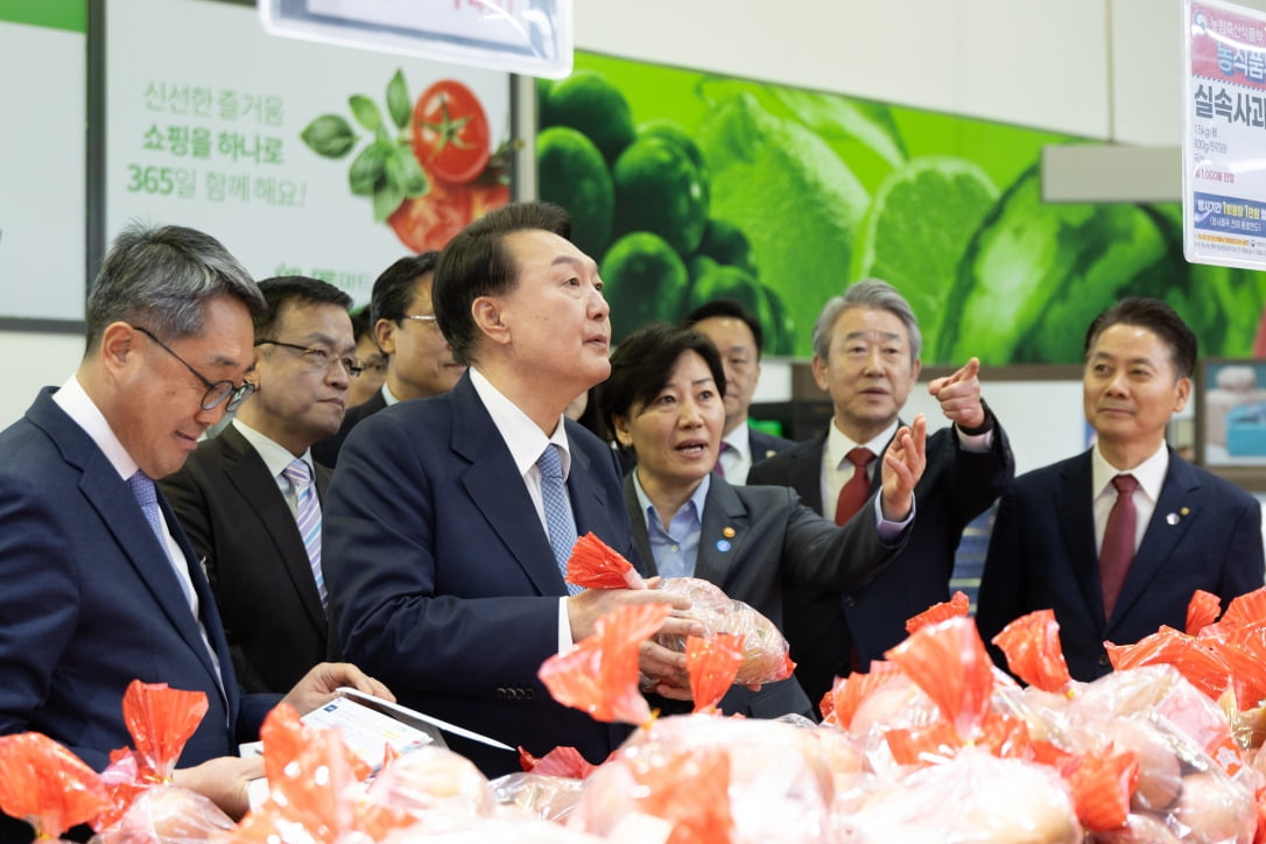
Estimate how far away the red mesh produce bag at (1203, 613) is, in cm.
219.1
